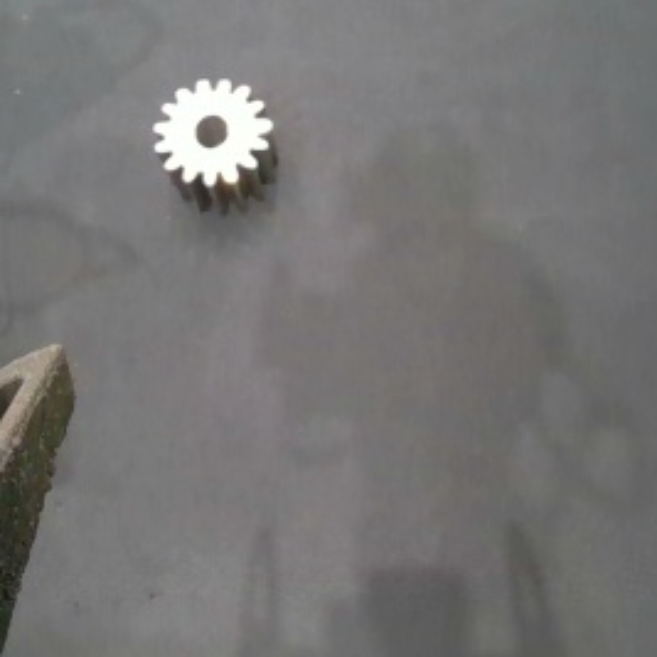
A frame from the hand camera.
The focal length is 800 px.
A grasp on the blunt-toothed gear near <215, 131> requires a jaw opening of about 5 cm.
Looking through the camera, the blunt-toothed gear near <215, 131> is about 35 cm away.
